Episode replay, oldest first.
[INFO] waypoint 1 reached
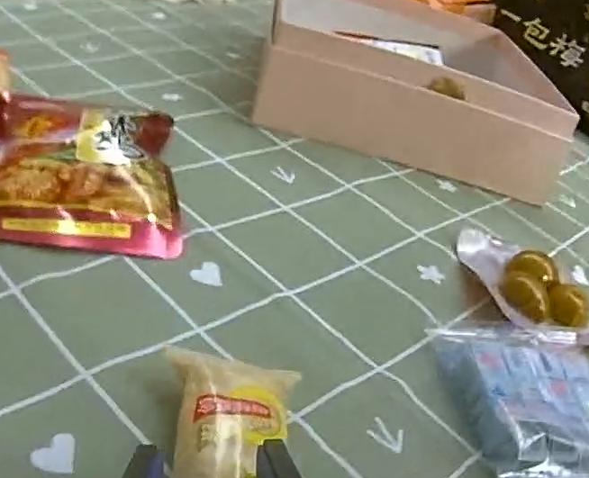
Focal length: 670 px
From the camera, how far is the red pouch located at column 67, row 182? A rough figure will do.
approx. 279 mm
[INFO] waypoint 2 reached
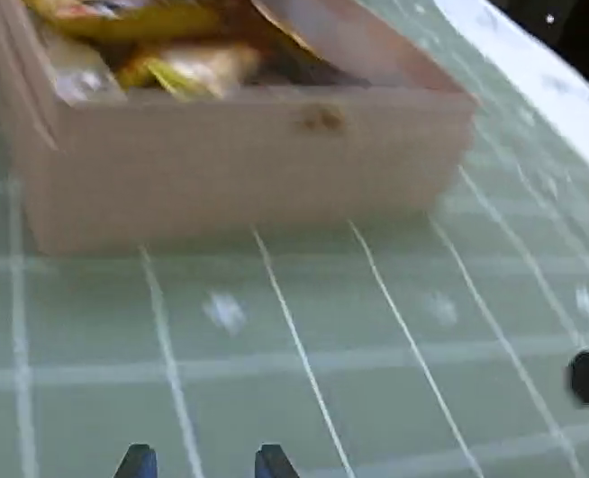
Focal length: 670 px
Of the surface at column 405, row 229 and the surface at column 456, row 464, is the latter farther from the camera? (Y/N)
N
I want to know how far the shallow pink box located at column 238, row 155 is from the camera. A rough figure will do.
approx. 265 mm
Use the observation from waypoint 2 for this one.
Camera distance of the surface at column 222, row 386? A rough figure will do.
approx. 232 mm
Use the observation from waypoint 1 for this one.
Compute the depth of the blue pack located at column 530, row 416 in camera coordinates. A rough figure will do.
approx. 227 mm
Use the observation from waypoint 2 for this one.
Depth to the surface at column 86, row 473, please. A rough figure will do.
approx. 190 mm
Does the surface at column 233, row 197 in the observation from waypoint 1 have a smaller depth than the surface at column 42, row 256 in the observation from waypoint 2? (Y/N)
N
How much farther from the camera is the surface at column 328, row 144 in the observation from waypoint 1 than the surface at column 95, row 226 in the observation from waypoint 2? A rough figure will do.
152 mm
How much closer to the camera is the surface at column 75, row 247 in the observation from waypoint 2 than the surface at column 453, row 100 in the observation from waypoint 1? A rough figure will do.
132 mm
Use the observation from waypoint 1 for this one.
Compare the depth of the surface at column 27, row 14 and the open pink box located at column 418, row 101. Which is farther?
the surface at column 27, row 14
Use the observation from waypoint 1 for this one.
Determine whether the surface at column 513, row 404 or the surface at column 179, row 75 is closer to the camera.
the surface at column 513, row 404
